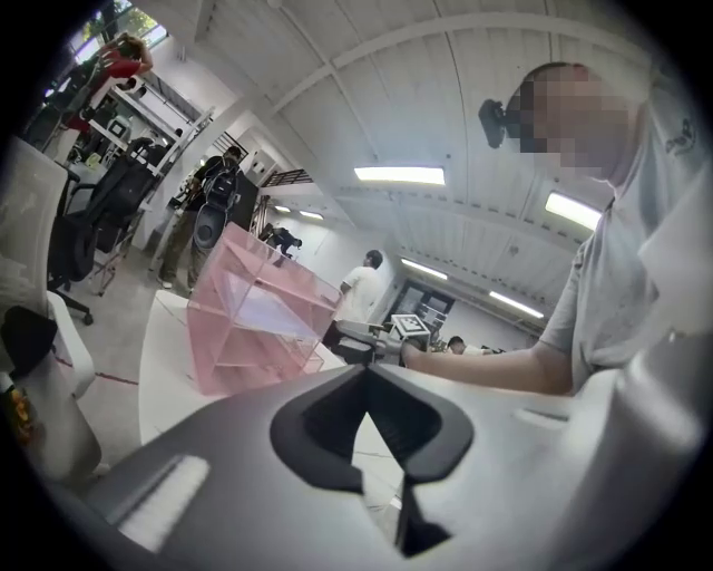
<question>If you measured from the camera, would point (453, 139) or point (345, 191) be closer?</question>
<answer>Point (453, 139) is closer.</answer>
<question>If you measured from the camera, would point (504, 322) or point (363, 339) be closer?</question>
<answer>Point (363, 339) is closer.</answer>
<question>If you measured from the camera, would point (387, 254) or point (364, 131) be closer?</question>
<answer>Point (364, 131) is closer.</answer>
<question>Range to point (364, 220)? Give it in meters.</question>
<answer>4.2 m.</answer>
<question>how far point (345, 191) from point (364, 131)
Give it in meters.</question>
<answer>I get 1.6 m.</answer>
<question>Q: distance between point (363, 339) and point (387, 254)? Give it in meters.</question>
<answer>approx 4.1 m</answer>
